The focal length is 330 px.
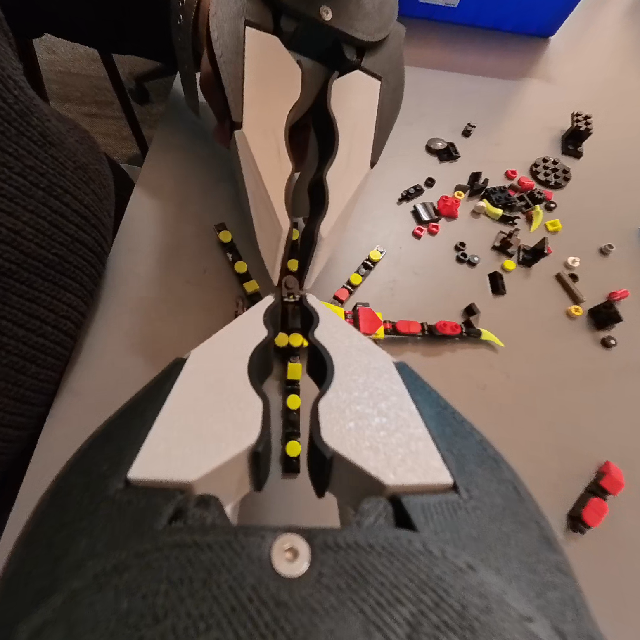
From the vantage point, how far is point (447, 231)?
0.257m

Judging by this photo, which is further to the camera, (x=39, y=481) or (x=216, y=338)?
(x=39, y=481)

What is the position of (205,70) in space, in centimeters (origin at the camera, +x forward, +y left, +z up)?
(17.6, 6.3, 13.4)

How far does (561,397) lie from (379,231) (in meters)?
0.155

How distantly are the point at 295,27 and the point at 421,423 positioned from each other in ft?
0.533

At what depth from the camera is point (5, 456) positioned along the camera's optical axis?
146mm

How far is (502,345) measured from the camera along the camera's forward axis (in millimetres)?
219

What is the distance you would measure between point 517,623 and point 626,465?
0.219 metres

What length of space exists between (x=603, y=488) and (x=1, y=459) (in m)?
0.306

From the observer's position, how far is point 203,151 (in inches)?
10.04

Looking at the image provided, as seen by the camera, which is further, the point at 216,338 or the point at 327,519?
the point at 327,519

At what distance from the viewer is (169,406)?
0.076 m

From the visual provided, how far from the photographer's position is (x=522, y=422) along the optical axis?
20.5 cm

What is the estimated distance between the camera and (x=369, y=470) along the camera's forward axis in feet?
0.218

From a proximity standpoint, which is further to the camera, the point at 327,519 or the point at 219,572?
the point at 327,519

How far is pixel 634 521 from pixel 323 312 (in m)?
0.212

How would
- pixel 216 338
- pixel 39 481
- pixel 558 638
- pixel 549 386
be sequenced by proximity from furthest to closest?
pixel 549 386, pixel 39 481, pixel 216 338, pixel 558 638

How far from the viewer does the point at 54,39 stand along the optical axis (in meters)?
1.349

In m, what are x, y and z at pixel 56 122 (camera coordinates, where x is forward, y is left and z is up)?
(0.168, 0.142, 0.106)

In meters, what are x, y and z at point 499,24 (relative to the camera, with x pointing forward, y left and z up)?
(0.371, -0.184, 0.309)

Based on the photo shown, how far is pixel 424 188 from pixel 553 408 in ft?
0.579

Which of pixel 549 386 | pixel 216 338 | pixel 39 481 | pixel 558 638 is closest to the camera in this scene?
pixel 558 638

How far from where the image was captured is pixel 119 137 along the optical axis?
3.863ft
